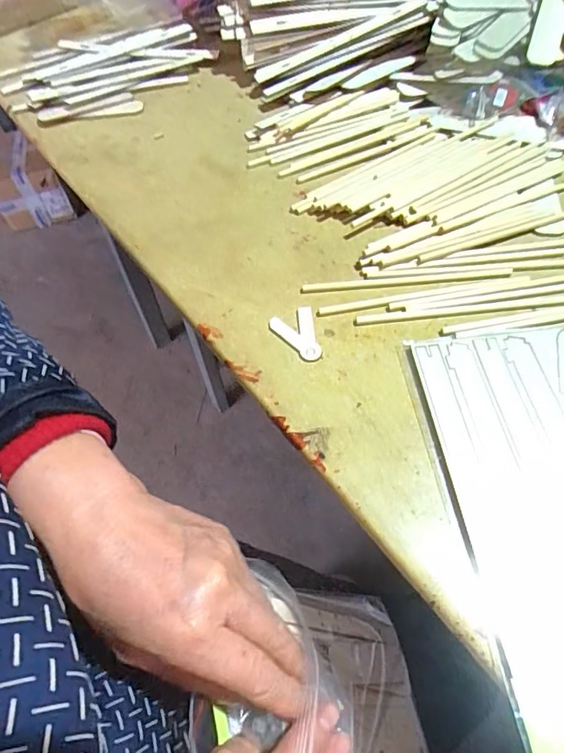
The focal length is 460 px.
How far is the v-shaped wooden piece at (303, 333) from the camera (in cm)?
31.3
